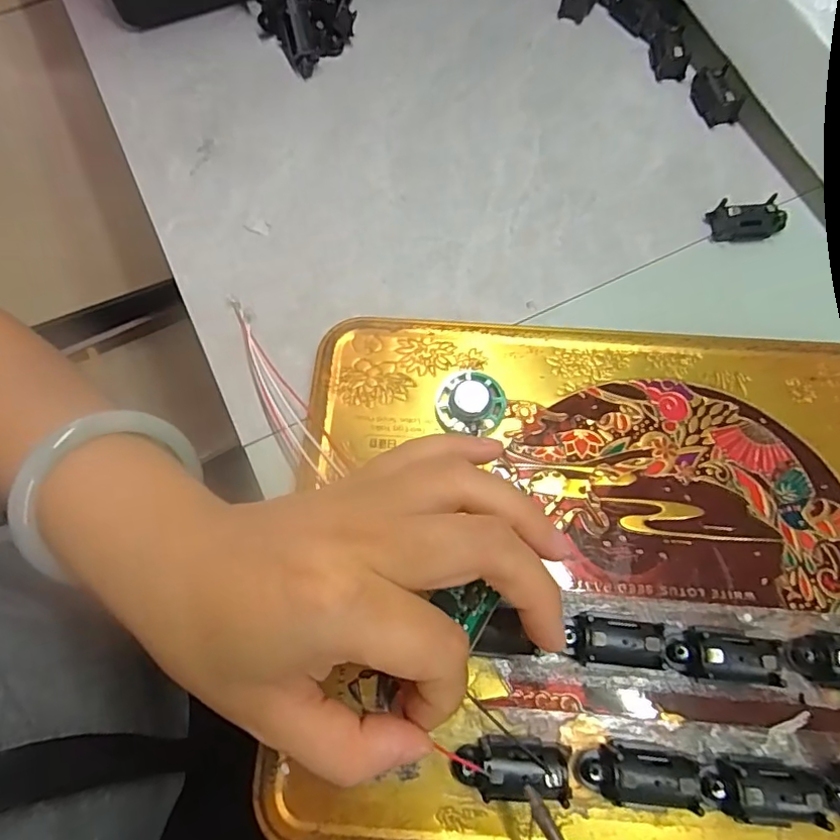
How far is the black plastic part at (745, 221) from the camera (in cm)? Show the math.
Edges: (703, 221), (787, 214)
Actual span: about 4.0 cm
Apparent span = sqrt((787 - 703)^2 + (221 - 214)^2) = 84 px
Focal length: about 570 px
Depth = focal length * actual span / apparent span = 570 * 4.0 / 84 = 27.1 cm
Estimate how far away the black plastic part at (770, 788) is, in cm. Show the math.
Edges: (701, 784), (839, 801)
Actual span: about 4.3 cm
Apparent span = sqrt((839 - 701)^2 + (801 - 784)^2) = 139 px
Depth = focal length * actual span / apparent span = 570 * 4.3 / 139 = 17.6 cm
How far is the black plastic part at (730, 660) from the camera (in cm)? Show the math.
Edges: (664, 649), (781, 661)
Actual span: about 3.9 cm
Apparent span = sqrt((781 - 664)^2 + (661 - 649)^2) = 118 px
Depth = focal length * actual span / apparent span = 570 * 3.9 / 118 = 18.8 cm
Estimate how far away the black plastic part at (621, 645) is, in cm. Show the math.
Edges: (565, 635), (665, 642)
Actual span: about 3.4 cm
Apparent span = sqrt((665 - 565)^2 + (642 - 635)^2) = 100 px
Depth = focal length * actual span / apparent span = 570 * 3.4 / 100 = 19.4 cm
